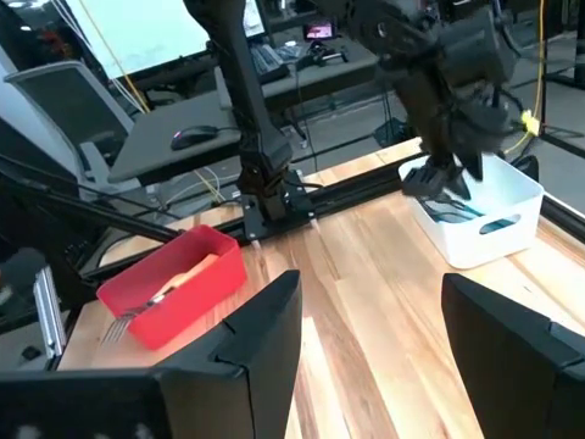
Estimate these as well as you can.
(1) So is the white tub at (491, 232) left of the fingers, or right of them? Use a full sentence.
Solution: From the hand's current position, the white tub at (491, 232) is to the right.
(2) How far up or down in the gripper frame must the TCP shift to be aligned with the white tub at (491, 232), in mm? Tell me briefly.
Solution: Move 131 mm down.
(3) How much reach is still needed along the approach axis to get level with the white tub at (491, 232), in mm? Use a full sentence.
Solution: Counting only the direction the gripper points, the white tub at (491, 232) is ahead of the jaw tips by 353 mm.
